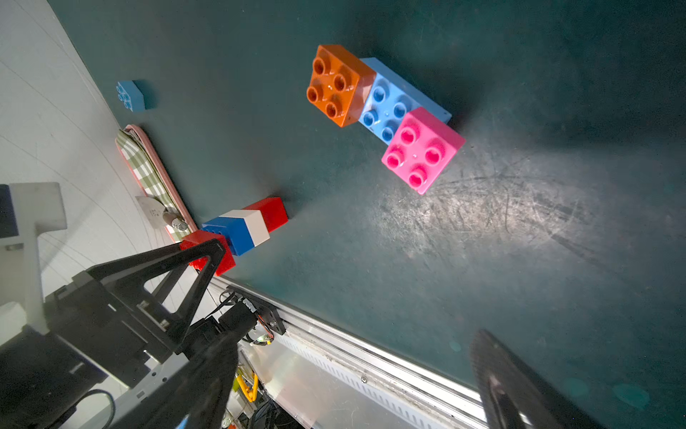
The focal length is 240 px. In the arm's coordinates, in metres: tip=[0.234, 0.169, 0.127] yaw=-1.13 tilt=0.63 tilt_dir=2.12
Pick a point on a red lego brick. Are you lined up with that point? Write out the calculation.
Red lego brick: at (272, 209)
Going straight down, the gripper lands at: (443, 214)
Offset right in the picture: about -0.184 m
Offset up in the picture: about -0.050 m (measured parallel to the ground, though from here the point appears above the landing spot)
Picture right, in the arm's axes = (cos(yaw), sin(yaw)) = (cos(-1.13), sin(-1.13)) = (0.427, -0.904)
Picture up, in the arm's axes = (-sin(yaw), cos(yaw)) = (0.904, 0.427)
Move = offset right * picture right + offset up * picture up = -0.184 * (0.427, -0.904) + (-0.050) * (0.904, 0.427) = (-0.124, 0.145) m
Target = tip + move = (0.234, 0.169) + (-0.124, 0.145) = (0.110, 0.314) m
Length of the move = sqrt((-0.124)^2 + 0.145^2) = 0.191 m
Lined up (within 0.02 m)? 0.191 >= 0.02, so no
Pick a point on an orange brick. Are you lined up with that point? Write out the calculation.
Orange brick: at (341, 81)
Going straight down, the gripper lands at: (443, 214)
Offset right in the picture: about -0.063 m
Offset up in the picture: about 0.082 m
Picture right, in the arm's axes = (cos(yaw), sin(yaw)) = (cos(-1.13), sin(-1.13)) = (0.427, -0.904)
Picture up, in the arm's axes = (-sin(yaw), cos(yaw)) = (0.904, 0.427)
Move = offset right * picture right + offset up * picture up = -0.063 * (0.427, -0.904) + 0.082 * (0.904, 0.427) = (0.047, 0.092) m
Target = tip + move = (0.234, 0.169) + (0.047, 0.092) = (0.281, 0.261) m
Length of the move = sqrt(0.047^2 + 0.092^2) = 0.103 m
Lined up (within 0.02 m)? 0.103 >= 0.02, so no
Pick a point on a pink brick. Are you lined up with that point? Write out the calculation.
Pink brick: at (425, 145)
Going straight down, the gripper lands at: (443, 214)
Offset right in the picture: about -0.009 m
Offset up in the picture: about 0.056 m
Picture right, in the arm's axes = (cos(yaw), sin(yaw)) = (cos(-1.13), sin(-1.13)) = (0.427, -0.904)
Picture up, in the arm's axes = (-sin(yaw), cos(yaw)) = (0.904, 0.427)
Move = offset right * picture right + offset up * picture up = -0.009 * (0.427, -0.904) + 0.056 * (0.904, 0.427) = (0.047, 0.032) m
Target = tip + move = (0.234, 0.169) + (0.047, 0.032) = (0.281, 0.201) m
Length of the move = sqrt(0.047^2 + 0.032^2) = 0.057 m
Lined up (within 0.02 m)? 0.057 >= 0.02, so no
